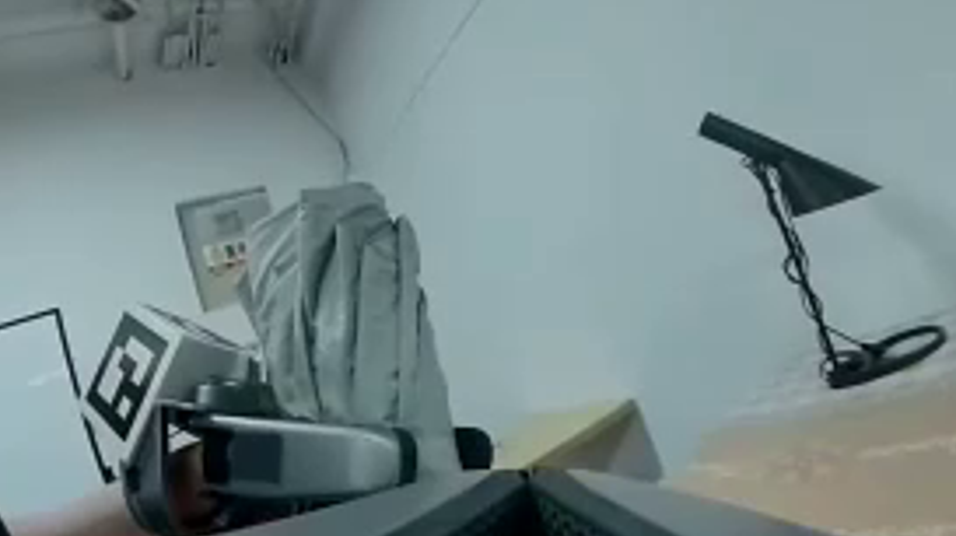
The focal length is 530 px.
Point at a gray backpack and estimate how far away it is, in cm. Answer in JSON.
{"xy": [341, 320], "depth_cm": 22.3}
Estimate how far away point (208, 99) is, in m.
2.589
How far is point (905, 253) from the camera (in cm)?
95.8
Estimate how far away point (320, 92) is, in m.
2.900
